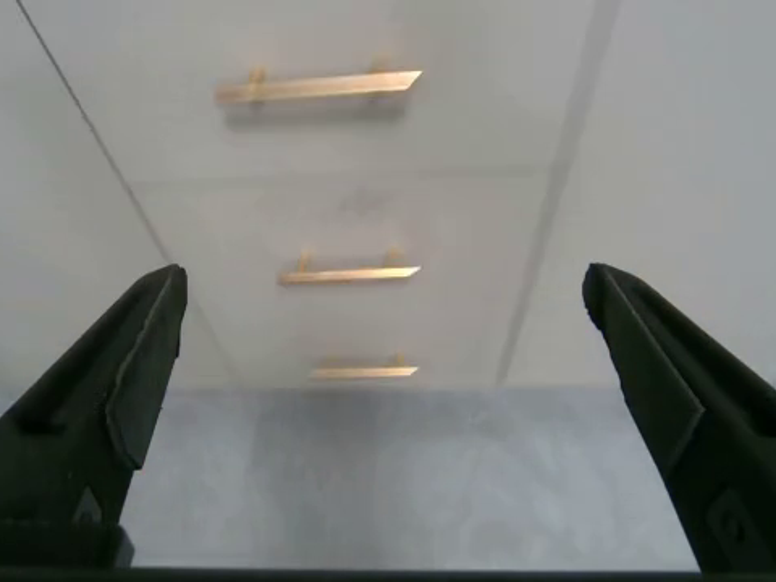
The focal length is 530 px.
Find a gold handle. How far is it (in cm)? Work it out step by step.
Pixel: (372, 83)
Edge pixels: (220, 86), (409, 86)
Apparent size = 409 − 220 = 189 px
Physical size ≈ 14.6 cm
Distance from the camera = focal length × physical size / apparent size = 530 × 14.6 / 189 = 40.9 cm
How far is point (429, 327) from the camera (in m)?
0.67
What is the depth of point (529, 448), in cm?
85.5
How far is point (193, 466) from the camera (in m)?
0.92
